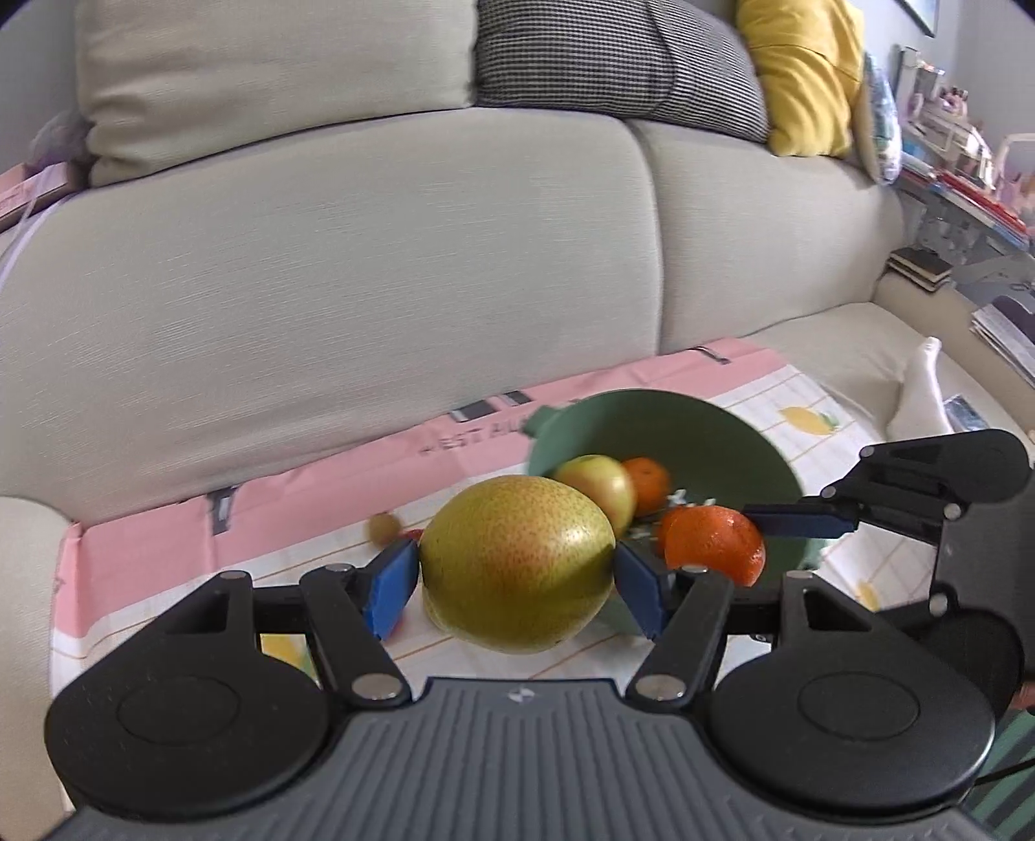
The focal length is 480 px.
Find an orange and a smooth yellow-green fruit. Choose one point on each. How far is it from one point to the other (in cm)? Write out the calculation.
Orange: pixel (717, 538), depth ≈ 18.0 cm
Smooth yellow-green fruit: pixel (515, 556), depth ≈ 12.5 cm
Difference in the image plane ≈ 8.1 cm
Depth difference = 18.0 − 12.5 = 5.5 cm
Straight-line distance = √(difference in the image plane² + depth difference²) = √(8.1² + 5.5²) = 9.8 cm
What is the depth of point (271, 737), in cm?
4.6
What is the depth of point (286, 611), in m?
0.087
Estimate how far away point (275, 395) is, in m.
0.390
